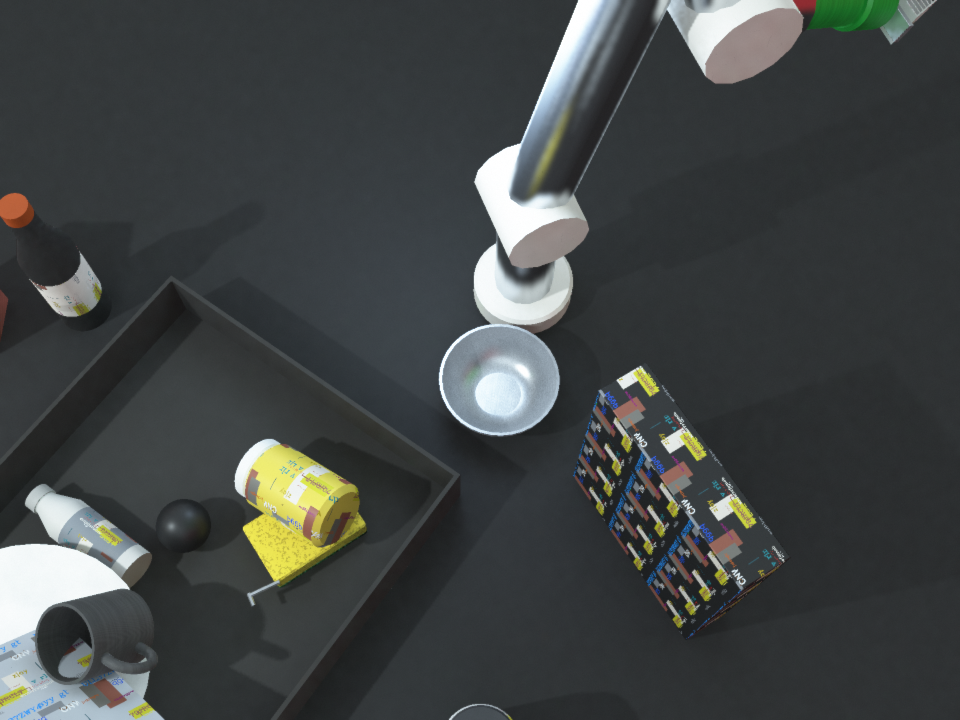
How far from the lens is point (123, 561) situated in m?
1.14

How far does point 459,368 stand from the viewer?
1.26 m

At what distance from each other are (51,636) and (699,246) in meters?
0.84

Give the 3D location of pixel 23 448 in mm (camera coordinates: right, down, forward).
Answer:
(-484, 94, 1174)

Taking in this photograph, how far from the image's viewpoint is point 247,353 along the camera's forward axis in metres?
1.28

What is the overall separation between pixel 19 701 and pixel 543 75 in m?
0.96

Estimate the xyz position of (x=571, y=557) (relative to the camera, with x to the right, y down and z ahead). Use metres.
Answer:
(0.099, 0.214, 1.198)

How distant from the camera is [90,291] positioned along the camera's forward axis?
4.077 ft

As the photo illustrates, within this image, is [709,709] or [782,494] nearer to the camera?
[709,709]

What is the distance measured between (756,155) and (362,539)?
690 mm

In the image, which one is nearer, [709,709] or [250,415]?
[709,709]

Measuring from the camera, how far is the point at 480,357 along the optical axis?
4.182ft

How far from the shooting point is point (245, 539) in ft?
3.93

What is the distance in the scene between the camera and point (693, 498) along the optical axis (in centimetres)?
95.9

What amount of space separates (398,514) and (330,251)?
1.117 ft

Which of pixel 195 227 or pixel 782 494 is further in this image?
pixel 195 227

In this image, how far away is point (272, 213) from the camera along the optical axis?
136.3 cm
